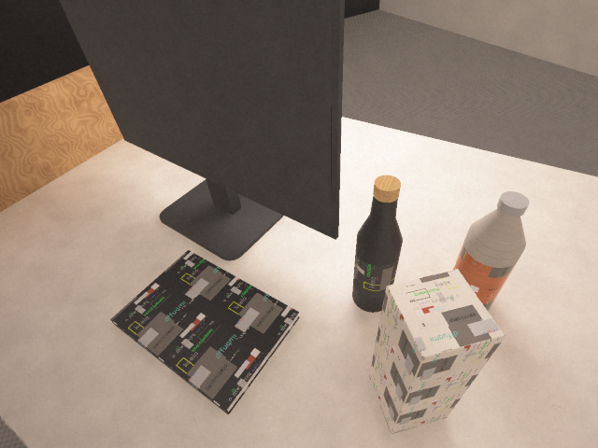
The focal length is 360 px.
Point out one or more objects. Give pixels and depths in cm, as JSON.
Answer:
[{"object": "book", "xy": [207, 327], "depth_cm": 53.2}, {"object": "bottle", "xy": [493, 247], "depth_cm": 43.1}, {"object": "monitor", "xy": [227, 105], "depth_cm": 49.9}]

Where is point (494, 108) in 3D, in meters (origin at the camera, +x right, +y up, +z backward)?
(1.271, 0.749, -2.311)

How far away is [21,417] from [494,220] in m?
0.659

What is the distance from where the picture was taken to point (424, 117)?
90.19 inches

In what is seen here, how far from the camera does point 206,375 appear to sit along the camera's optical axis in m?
0.480

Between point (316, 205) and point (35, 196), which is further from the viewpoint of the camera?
point (35, 196)

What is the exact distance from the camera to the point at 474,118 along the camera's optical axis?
2.246 m

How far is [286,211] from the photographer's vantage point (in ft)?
1.875

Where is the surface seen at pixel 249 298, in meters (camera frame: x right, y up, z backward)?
(-0.078, -0.118, -0.563)

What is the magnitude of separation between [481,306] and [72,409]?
1.711ft

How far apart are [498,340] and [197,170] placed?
55.0 cm

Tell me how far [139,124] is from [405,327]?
0.627 m

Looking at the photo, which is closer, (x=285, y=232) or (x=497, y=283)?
(x=497, y=283)

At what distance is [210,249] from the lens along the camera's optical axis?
25.66 inches

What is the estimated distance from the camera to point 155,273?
63.2 centimetres

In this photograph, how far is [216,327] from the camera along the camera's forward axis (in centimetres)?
53.1

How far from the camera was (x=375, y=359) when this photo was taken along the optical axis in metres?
0.433

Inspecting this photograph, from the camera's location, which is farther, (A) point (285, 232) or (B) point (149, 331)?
(A) point (285, 232)
